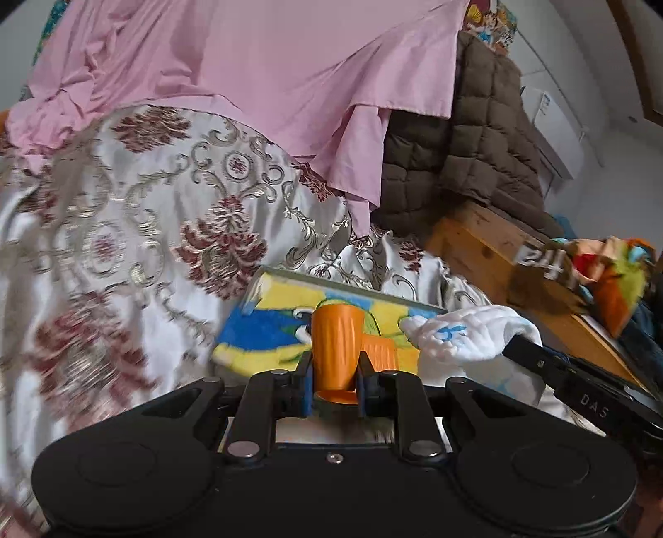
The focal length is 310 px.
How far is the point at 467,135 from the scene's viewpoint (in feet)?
2.061

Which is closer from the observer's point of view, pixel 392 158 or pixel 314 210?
pixel 314 210

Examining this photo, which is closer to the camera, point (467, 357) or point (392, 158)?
point (467, 357)

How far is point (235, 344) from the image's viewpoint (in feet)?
1.155

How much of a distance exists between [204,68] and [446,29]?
0.680 meters

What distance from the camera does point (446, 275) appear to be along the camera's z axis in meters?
0.597

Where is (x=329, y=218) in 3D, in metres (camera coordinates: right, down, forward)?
(-0.013, -0.138, 0.628)

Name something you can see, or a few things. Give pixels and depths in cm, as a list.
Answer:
- pink sheet (232, 62): 67.4 cm
- silvery floral bedspread (137, 232): 38.7 cm
- colourful cartoon box (265, 331): 42.6 cm
- light wooden crate (473, 244): 66.8 cm

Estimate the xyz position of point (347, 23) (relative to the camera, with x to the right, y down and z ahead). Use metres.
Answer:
(0.039, -0.841, 0.730)

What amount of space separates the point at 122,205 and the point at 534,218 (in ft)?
3.089

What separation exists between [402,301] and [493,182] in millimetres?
360

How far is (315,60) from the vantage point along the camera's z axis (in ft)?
2.549

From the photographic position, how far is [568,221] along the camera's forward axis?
1834 mm

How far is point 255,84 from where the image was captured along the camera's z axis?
74.2 centimetres

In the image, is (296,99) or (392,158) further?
(296,99)

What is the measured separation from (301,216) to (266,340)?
0.266 m

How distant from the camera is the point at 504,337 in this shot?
0.187 metres

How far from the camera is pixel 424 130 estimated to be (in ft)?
2.301
